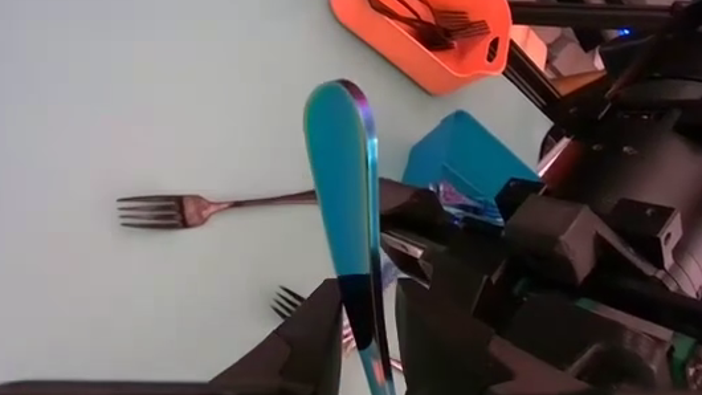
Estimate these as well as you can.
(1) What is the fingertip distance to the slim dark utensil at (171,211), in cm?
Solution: 23.8
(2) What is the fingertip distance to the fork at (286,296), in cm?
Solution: 24.5
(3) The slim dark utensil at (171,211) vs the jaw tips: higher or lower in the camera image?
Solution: higher
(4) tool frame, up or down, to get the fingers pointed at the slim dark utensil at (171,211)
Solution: down
